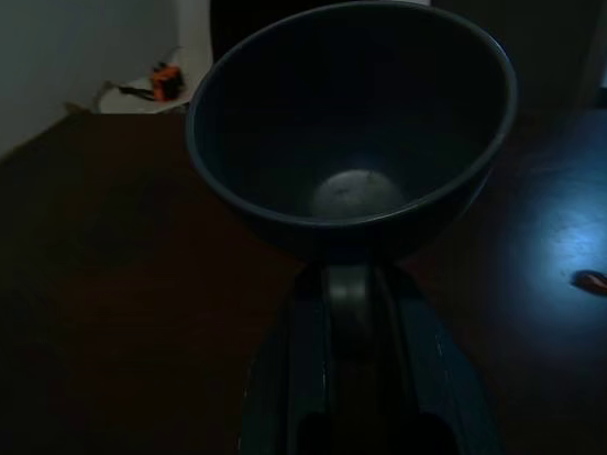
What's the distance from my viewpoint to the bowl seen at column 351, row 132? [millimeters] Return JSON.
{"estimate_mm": 163}
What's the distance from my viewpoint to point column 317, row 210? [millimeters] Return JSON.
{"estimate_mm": 157}
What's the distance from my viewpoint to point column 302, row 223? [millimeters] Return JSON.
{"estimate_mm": 88}
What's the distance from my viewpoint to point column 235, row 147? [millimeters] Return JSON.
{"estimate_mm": 139}
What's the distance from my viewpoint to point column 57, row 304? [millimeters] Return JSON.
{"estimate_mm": 284}
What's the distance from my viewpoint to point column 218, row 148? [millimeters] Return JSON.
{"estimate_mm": 129}
